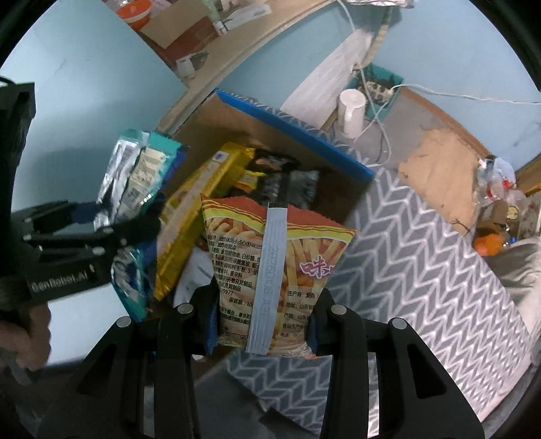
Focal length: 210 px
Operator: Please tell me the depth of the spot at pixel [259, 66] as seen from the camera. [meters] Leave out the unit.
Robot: 0.445
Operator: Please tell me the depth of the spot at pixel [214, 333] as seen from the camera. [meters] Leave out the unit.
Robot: 0.077
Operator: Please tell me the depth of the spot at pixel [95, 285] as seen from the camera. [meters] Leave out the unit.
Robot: 0.098
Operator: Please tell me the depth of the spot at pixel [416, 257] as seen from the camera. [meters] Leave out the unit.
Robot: 0.221
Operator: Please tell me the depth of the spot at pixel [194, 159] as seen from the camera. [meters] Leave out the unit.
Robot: 0.287
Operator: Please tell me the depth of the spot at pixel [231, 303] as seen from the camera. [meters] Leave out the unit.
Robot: 0.084
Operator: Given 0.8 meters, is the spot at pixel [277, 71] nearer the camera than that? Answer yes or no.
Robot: yes
